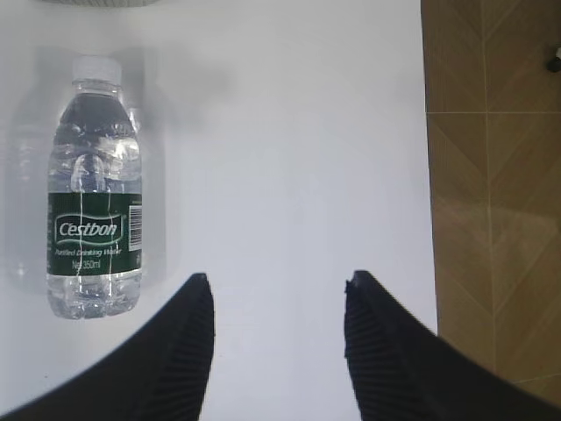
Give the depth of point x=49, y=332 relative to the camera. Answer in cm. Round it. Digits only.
33
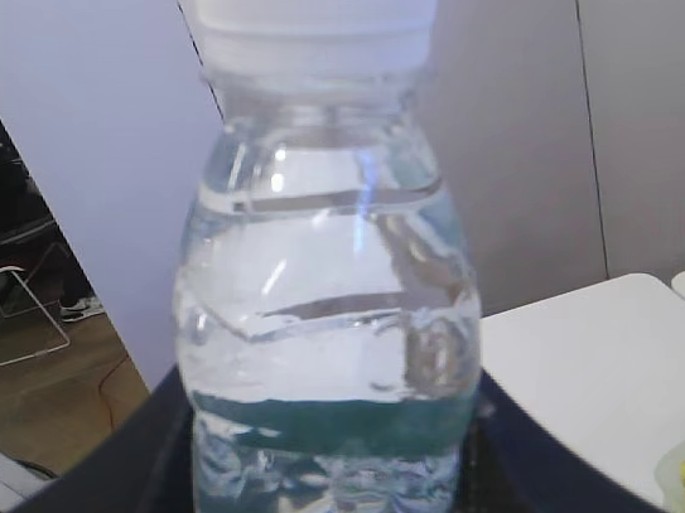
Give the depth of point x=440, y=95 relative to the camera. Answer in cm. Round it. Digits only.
110
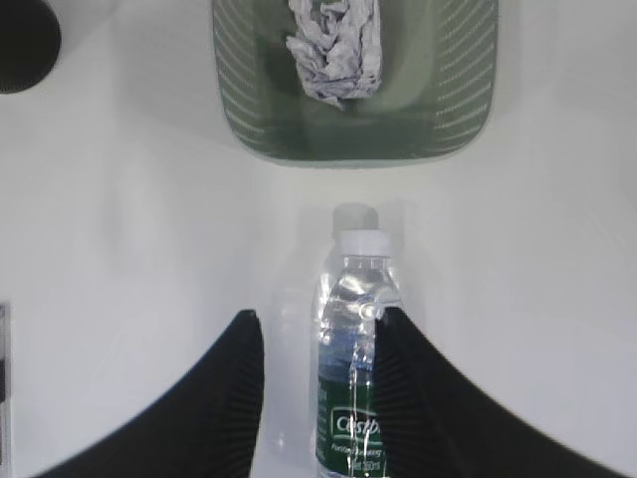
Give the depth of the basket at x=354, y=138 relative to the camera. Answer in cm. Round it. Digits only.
34
